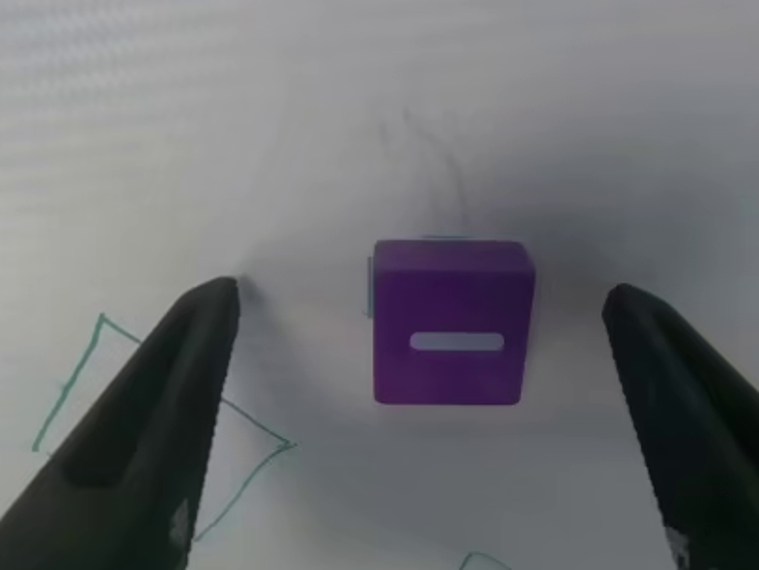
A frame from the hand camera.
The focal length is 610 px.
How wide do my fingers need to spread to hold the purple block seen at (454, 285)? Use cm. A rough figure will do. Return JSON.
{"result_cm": 3}

